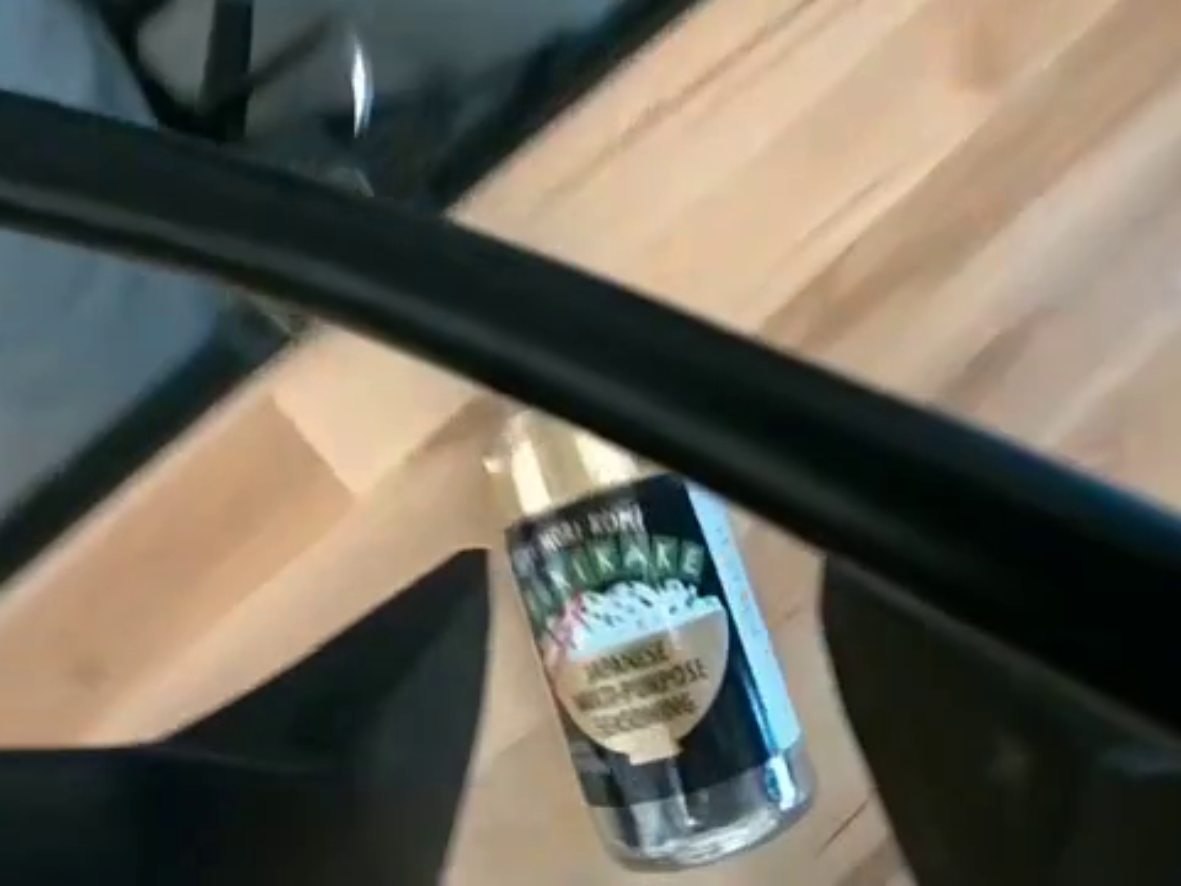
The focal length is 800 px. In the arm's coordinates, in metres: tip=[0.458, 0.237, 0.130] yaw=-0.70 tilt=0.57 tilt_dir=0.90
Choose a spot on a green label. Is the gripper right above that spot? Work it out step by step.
Green label: pixel (643, 665)
Going straight down, the gripper lands at: (661, 582)
Gap right in the picture ≈ 0.001 m
Gap up in the picture ≈ -0.016 m
Picture right, in the arm's axes = (cos(yaw), sin(yaw)) = (cos(-0.70), sin(-0.70)) = (0.765, -0.644)
Picture up, in the arm's axes = (-sin(yaw), cos(yaw)) = (0.644, 0.765)
Move = gap right * picture right + gap up * picture up = 0.001 * (0.765, -0.644) + (-0.016) * (0.644, 0.765) = (-0.010, -0.013) m
Goal = tip + move = (0.458, 0.237) + (-0.010, -0.013) = (0.448, 0.224) m
Distance to move = sqrt((-0.010)^2 + (-0.013)^2) = 0.016 m
Lined up (within 0.02 m)? 0.016 < 0.02, so yes
